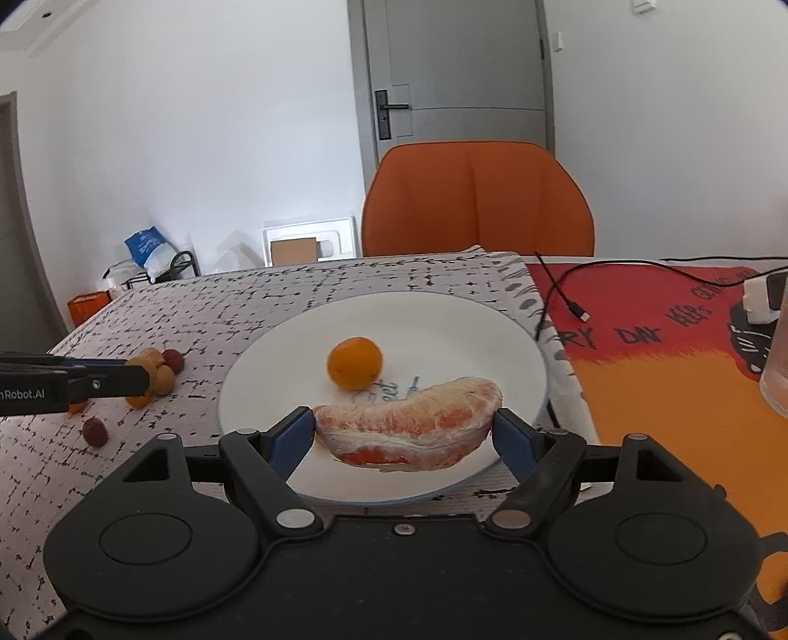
- depth at the small orange fruit located at x=354, y=365 (mm): 240
- sensor-to-white plate distance (mm): 285
- the small orange fruit located at x=354, y=365 physical width (mm): 38
